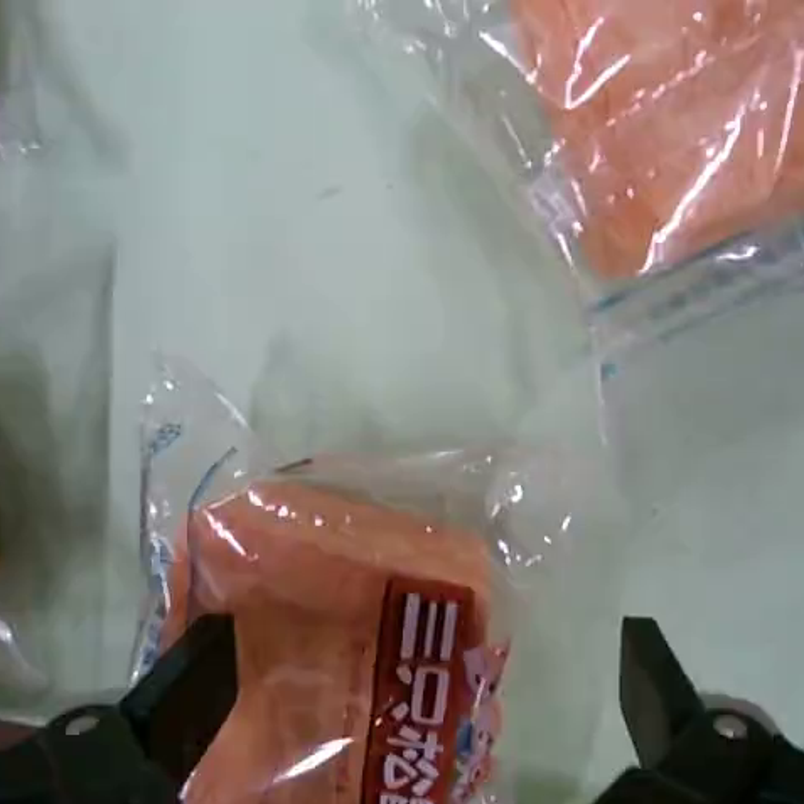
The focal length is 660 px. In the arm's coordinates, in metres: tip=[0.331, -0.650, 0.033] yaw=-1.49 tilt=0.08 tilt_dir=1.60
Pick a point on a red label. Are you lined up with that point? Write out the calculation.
Red label: pixel (420, 700)
Going straight down, the gripper lands at: (431, 626)
Offset right in the picture ≈ -0.001 m
Offset up in the picture ≈ -0.008 m
Picture right, in the arm's axes = (cos(yaw), sin(yaw)) = (cos(-1.49), sin(-1.49)) = (0.081, -0.997)
Picture up, in the arm's axes = (-sin(yaw), cos(yaw)) = (0.997, 0.081)
Move = offset right · picture right + offset up · picture up = -0.001 · (0.081, -0.997) + (-0.008) · (0.997, 0.081) = (-0.008, 0.000) m
Target = tip + move = (0.331, -0.650) + (-0.008, 0.000) = (0.323, -0.650) m
Distance to move = √((-0.008)² + 0.000²) = 0.008 m
Lined up (within 0.02 m)? 0.008 < 0.02, so yes
